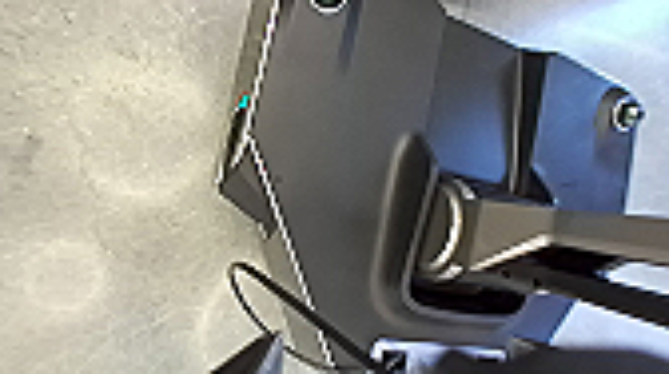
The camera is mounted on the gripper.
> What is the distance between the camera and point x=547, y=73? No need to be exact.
56 cm.
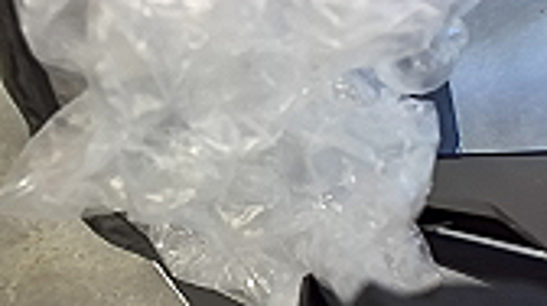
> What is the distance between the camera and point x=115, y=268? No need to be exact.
67 cm.
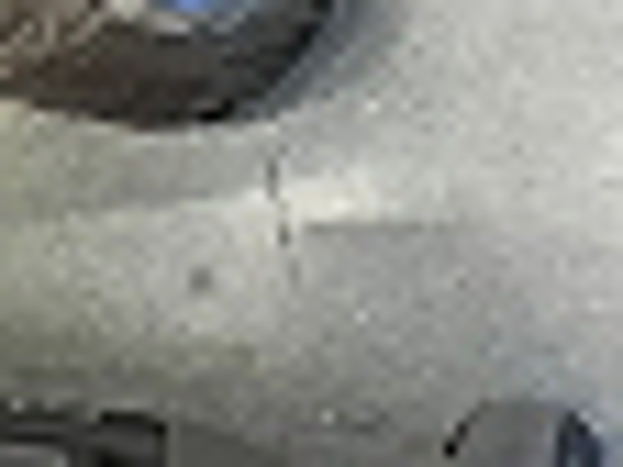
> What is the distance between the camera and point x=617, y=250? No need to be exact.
64 cm.
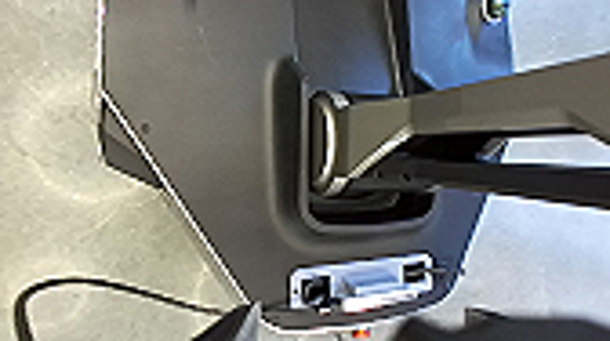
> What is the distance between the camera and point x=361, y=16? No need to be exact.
52 cm.
